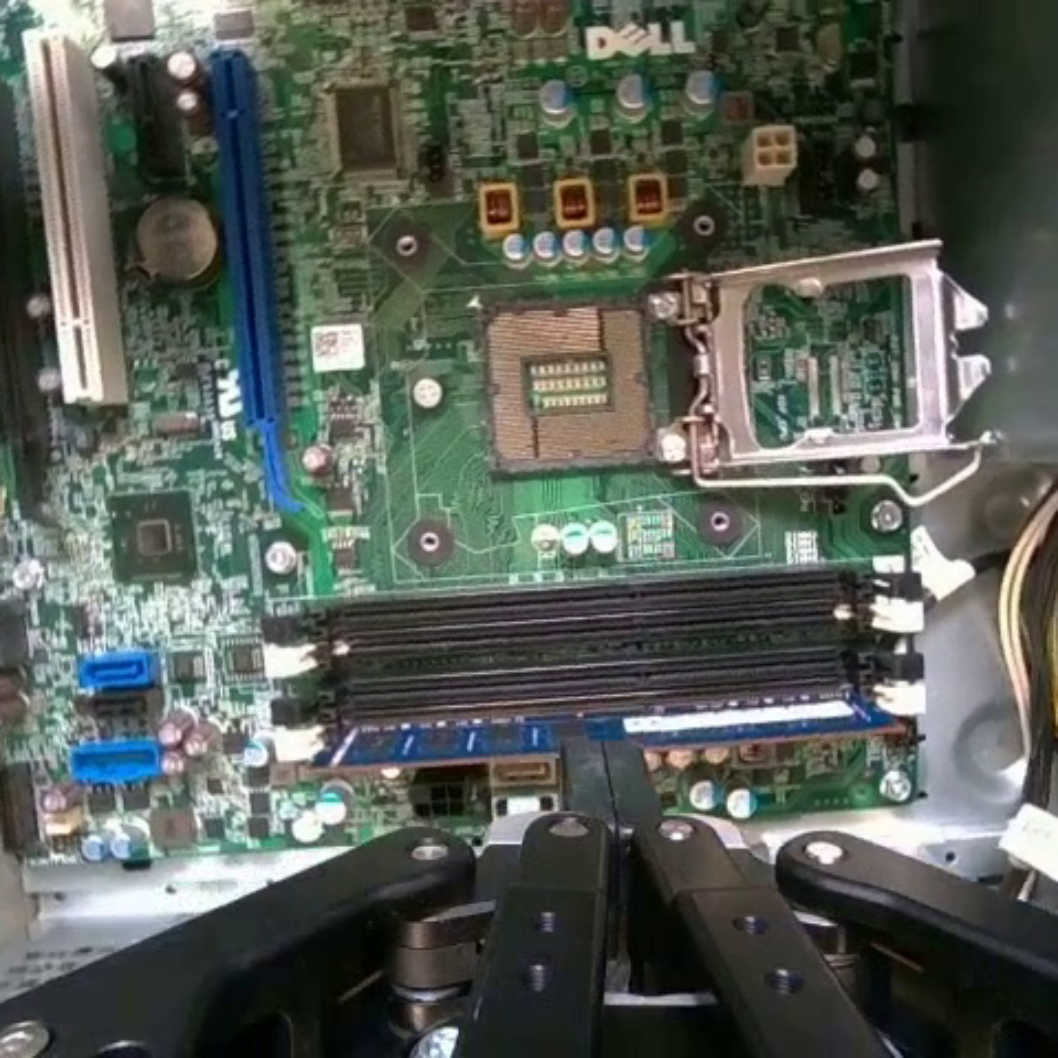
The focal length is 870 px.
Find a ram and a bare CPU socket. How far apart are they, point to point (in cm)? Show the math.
Ram: at (715, 717), depth: about 20.6 cm
Bare CPU socket: at (569, 384), depth: about 22.0 cm
Offset across the image: about 8.8 cm
Depth offset = 22.0 - 20.6 = 1.4 cm
Total distance = sqrt(offset across the image^2 + depth offset^2) = sqrt(8.8^2 + 1.4^2) = 8.9 cm
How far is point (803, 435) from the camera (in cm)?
21.0
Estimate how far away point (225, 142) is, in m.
0.207
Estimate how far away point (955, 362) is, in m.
0.195
